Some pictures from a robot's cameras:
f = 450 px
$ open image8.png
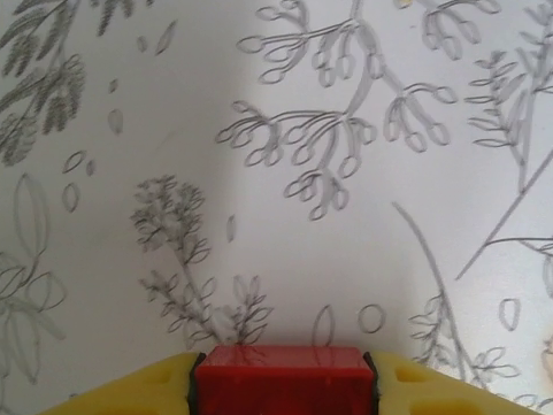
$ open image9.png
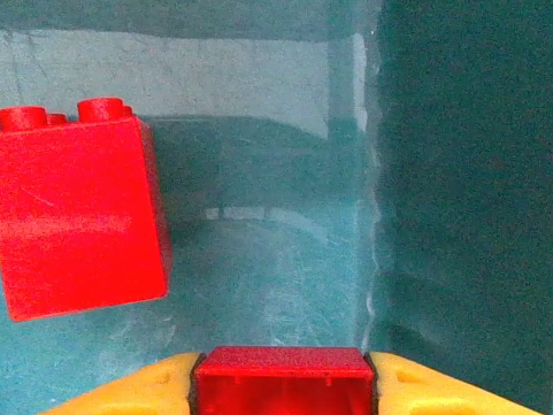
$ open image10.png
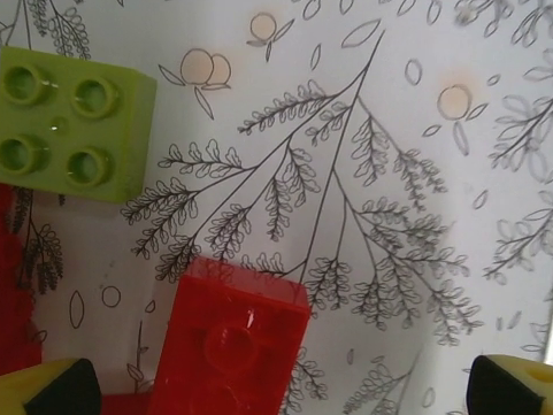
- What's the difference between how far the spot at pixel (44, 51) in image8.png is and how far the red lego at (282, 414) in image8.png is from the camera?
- 4.1 cm
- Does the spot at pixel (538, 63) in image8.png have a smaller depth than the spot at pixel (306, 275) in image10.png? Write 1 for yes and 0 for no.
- 1
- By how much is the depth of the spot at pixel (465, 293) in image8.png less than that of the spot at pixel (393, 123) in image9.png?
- 2.9 cm
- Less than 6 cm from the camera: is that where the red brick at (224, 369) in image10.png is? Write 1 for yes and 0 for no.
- 0
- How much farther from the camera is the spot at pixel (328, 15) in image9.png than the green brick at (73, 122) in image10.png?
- 2.5 cm
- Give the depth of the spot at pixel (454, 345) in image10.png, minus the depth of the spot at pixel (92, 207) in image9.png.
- 4.2 cm
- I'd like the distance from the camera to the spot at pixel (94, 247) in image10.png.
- 12.7 cm
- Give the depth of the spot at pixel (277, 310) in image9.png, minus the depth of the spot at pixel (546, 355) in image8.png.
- 3.6 cm
